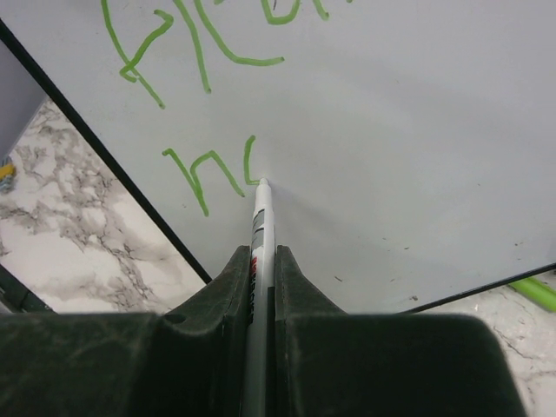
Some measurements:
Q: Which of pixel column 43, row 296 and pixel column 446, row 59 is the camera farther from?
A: pixel column 43, row 296
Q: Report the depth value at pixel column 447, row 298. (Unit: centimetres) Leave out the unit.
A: 24.8
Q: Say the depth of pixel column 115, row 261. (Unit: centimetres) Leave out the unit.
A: 37.5
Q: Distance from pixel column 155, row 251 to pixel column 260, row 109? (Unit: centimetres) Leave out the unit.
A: 25.5
